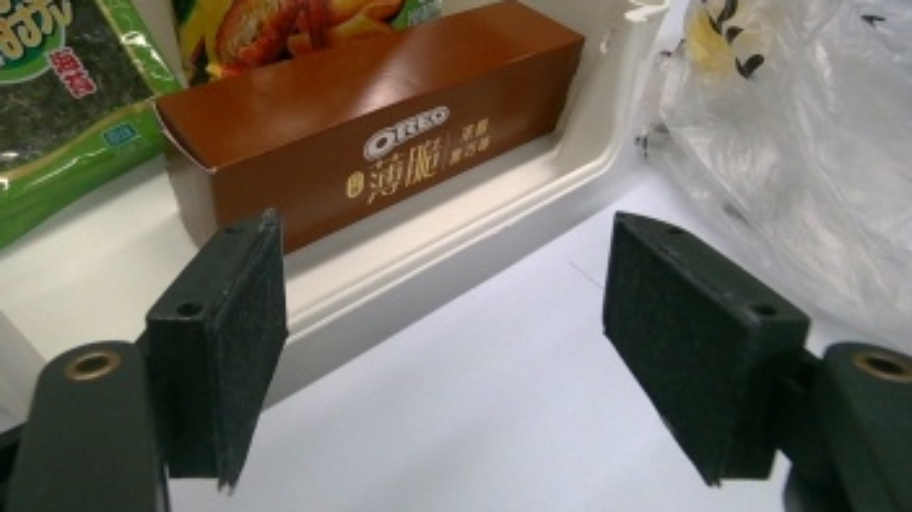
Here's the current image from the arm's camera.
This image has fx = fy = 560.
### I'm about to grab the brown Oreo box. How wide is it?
2.6 inches wide.

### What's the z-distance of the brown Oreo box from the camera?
I'd estimate 7.5 inches.

